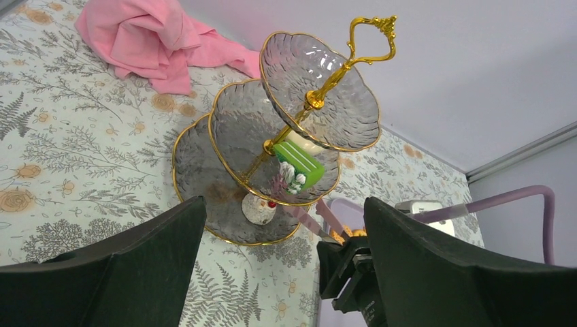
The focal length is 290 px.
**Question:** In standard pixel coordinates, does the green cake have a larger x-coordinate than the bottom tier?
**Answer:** yes

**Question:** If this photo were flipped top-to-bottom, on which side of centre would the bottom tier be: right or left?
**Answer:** left

